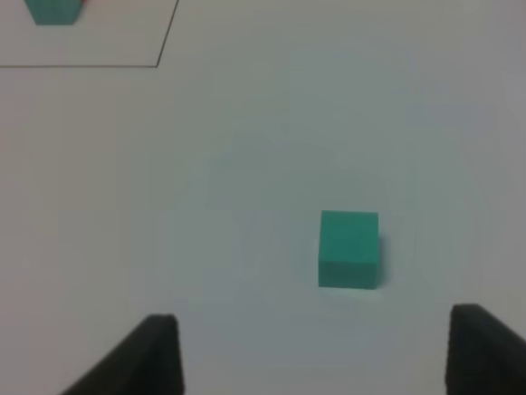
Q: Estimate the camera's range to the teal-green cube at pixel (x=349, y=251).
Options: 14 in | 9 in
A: 14 in
